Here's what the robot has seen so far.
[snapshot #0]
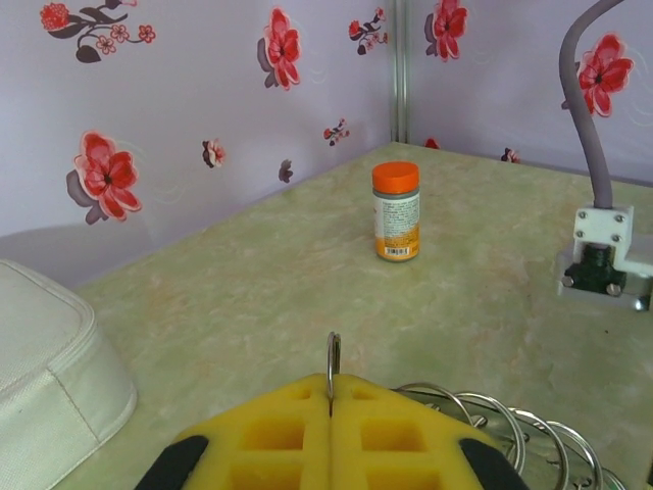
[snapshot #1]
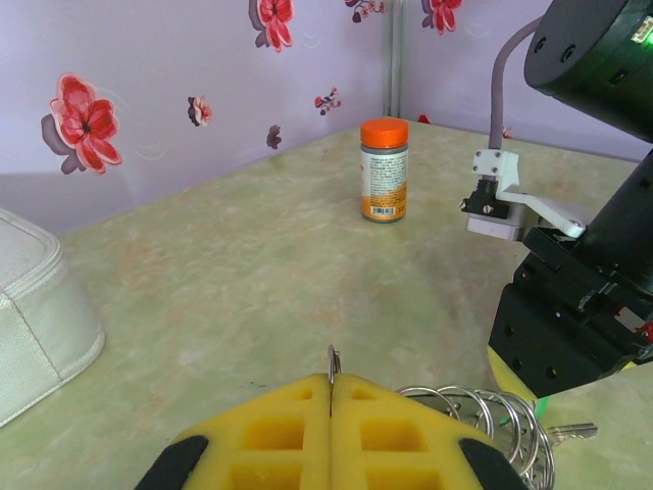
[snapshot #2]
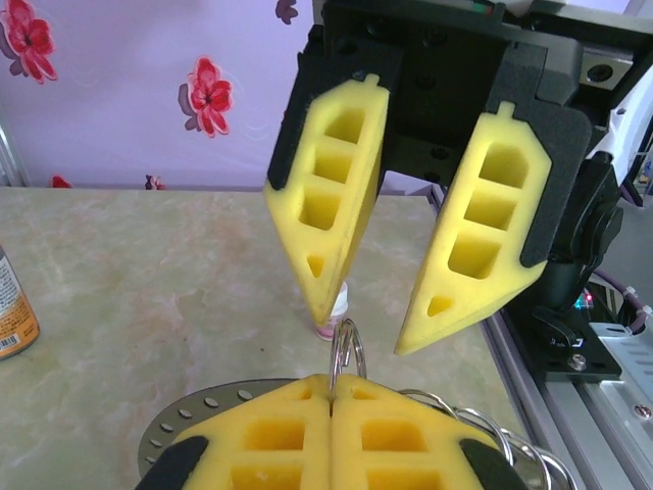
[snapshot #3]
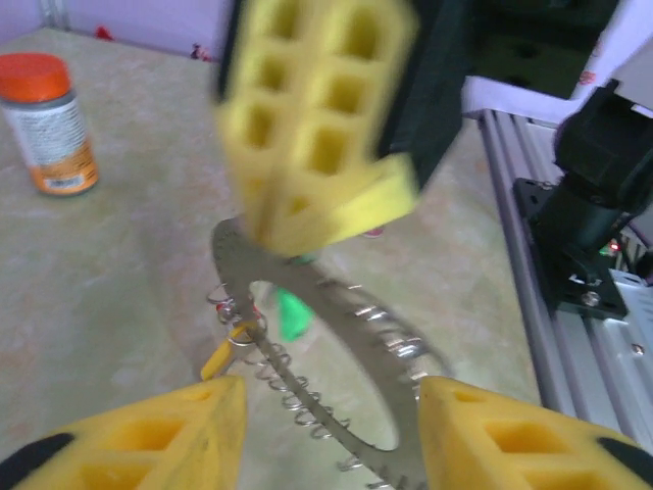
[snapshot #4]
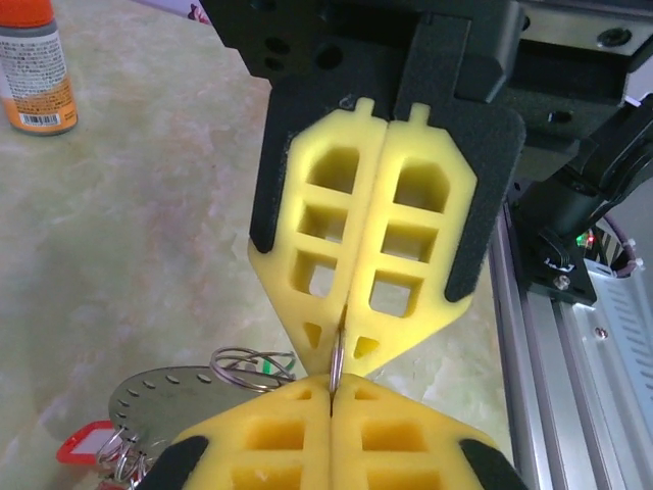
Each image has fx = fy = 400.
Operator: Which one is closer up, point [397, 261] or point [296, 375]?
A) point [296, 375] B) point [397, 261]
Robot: B) point [397, 261]
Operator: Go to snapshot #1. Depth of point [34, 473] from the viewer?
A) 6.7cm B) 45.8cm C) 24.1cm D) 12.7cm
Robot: C) 24.1cm
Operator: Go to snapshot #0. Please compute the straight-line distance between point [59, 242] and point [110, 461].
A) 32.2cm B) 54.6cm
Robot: A) 32.2cm
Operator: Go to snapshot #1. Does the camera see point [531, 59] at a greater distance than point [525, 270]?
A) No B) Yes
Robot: A) No
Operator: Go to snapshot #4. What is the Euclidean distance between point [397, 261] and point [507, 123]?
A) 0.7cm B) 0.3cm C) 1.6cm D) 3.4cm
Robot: D) 3.4cm
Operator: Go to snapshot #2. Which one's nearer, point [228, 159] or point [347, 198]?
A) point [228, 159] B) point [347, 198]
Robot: B) point [347, 198]
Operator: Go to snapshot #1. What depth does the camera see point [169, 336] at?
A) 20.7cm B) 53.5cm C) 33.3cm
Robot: C) 33.3cm
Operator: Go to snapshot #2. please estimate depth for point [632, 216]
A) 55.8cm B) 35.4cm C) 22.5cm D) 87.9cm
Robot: A) 55.8cm
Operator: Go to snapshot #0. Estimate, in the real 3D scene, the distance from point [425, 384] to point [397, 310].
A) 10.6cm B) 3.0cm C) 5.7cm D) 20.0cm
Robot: A) 10.6cm
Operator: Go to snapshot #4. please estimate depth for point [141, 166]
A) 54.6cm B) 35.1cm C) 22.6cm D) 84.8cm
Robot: B) 35.1cm
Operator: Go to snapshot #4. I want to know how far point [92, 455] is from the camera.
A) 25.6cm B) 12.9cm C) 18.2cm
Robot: C) 18.2cm
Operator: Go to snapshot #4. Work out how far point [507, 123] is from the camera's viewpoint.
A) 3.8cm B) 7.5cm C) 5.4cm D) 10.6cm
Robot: B) 7.5cm
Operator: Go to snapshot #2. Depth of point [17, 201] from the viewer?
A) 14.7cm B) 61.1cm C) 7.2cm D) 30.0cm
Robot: B) 61.1cm
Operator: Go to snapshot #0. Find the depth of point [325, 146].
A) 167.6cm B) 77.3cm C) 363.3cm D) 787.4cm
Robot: B) 77.3cm
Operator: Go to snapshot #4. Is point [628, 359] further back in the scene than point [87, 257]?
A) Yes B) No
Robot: A) Yes
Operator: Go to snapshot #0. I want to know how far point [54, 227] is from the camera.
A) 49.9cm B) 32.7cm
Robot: A) 49.9cm
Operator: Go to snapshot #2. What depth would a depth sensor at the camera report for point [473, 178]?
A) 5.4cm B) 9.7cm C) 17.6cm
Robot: B) 9.7cm
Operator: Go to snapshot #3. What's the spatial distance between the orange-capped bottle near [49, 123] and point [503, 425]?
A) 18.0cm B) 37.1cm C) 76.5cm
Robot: B) 37.1cm
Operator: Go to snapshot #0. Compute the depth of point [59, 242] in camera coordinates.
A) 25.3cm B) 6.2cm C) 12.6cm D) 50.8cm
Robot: D) 50.8cm
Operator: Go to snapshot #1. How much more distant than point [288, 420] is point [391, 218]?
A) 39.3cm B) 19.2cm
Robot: A) 39.3cm
